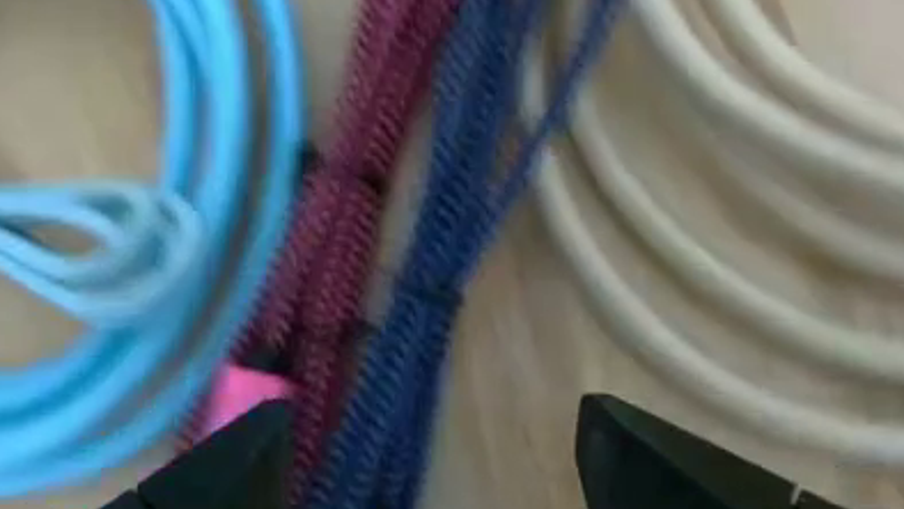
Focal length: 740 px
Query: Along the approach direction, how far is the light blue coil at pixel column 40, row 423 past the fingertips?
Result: It's 1 inch.
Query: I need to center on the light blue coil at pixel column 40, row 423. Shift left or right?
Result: The answer is left.
